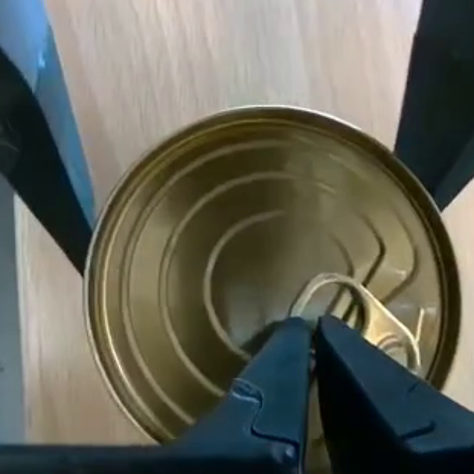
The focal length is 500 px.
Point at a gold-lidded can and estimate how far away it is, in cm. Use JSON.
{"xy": [270, 200], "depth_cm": 10.1}
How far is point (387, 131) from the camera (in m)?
0.155
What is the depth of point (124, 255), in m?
0.097
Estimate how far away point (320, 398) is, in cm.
9.7
